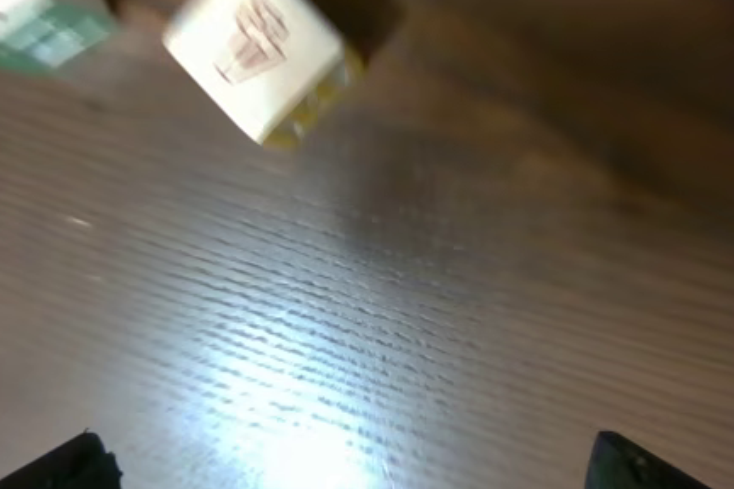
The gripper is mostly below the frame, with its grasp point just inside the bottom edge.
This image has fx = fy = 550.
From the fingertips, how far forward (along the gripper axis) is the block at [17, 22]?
Approx. 7.7 cm.
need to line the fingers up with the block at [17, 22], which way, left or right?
Left.
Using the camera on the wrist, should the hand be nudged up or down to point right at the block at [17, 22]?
Up.
